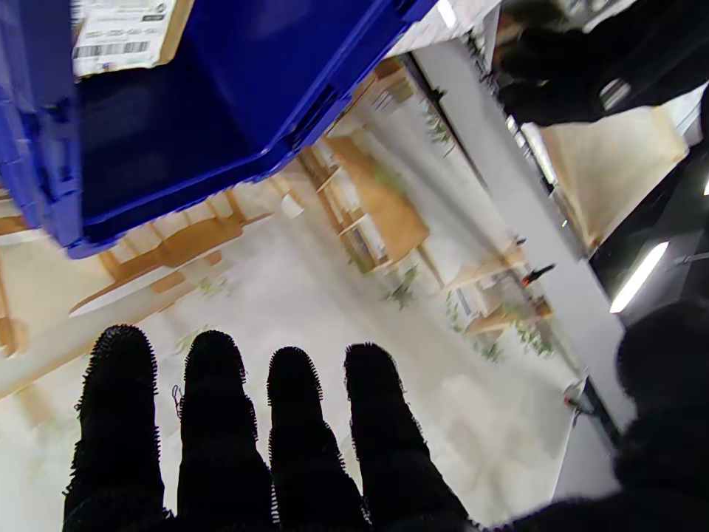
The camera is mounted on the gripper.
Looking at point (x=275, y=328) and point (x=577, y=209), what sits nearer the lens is point (x=275, y=328).
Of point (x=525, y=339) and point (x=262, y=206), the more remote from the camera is point (x=525, y=339).
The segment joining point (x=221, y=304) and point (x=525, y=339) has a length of 91.2 centimetres.
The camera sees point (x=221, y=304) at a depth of 66.7 centimetres.
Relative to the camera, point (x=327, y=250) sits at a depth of 89.4 centimetres.
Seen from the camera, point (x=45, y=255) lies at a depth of 52.1 centimetres.
